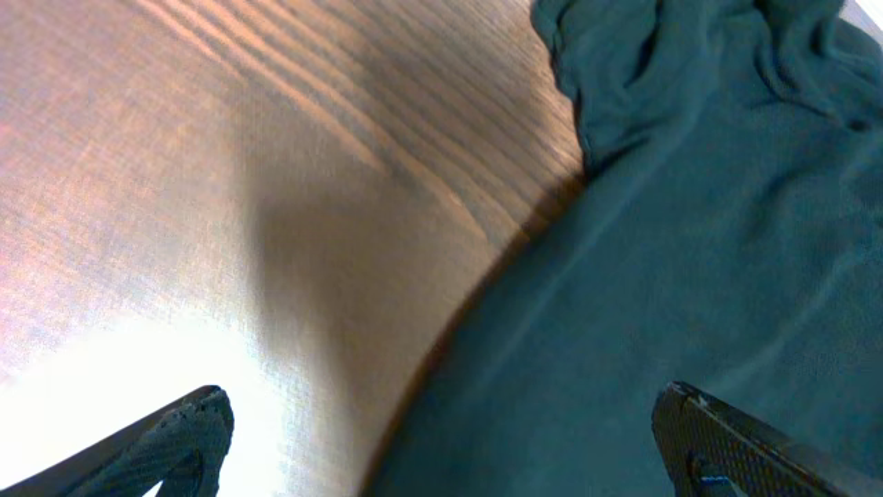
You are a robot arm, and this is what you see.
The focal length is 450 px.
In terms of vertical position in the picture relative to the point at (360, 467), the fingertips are further up.
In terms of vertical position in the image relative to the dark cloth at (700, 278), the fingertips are further down.
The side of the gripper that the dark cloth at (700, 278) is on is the right.
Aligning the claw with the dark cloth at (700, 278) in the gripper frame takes 0.164 metres to the right and 0.070 metres down.
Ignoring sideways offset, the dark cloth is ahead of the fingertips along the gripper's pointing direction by 0.178 metres.
